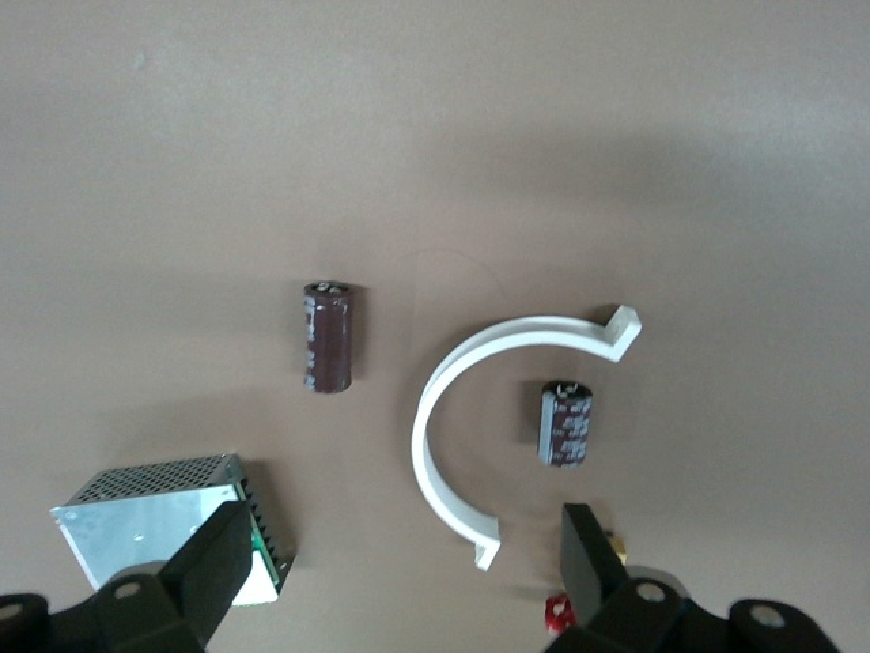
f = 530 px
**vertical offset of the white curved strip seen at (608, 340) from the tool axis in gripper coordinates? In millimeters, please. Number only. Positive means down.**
-45

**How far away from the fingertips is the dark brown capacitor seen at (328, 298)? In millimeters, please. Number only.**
164

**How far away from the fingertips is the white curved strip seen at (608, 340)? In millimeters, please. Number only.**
183

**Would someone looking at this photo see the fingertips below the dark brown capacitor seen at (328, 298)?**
yes

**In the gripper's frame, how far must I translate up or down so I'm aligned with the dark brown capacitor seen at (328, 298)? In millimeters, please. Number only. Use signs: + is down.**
-69

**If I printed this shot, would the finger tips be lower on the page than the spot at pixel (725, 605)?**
no

